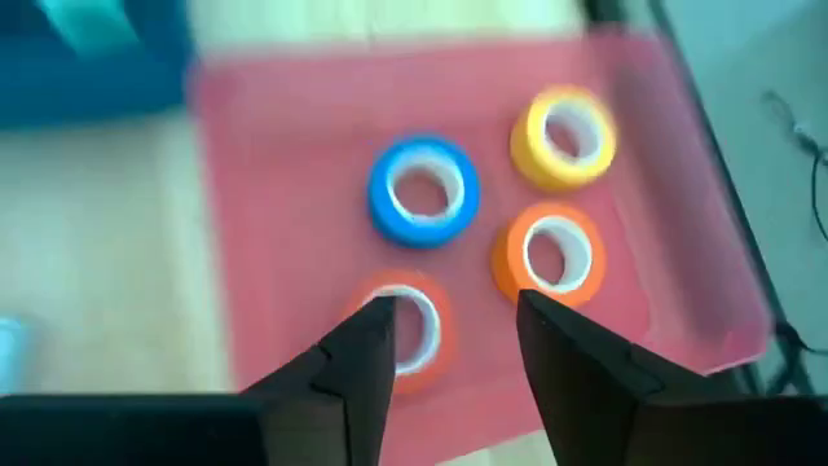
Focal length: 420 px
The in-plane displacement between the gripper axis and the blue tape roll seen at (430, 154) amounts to 3 mm to the left and 16 mm up.
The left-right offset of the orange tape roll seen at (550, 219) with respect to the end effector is 66 mm to the right.
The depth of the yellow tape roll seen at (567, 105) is 255 mm.
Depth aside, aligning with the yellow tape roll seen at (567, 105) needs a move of 82 mm to the right and 41 mm up.
